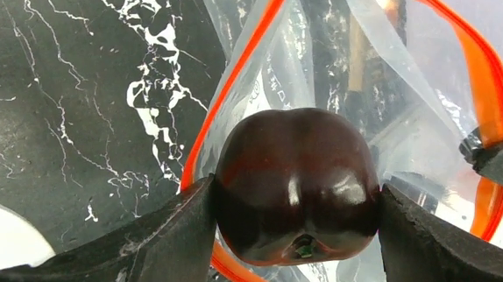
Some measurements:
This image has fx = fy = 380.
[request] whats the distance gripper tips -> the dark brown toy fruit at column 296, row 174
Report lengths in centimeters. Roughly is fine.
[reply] 3 cm
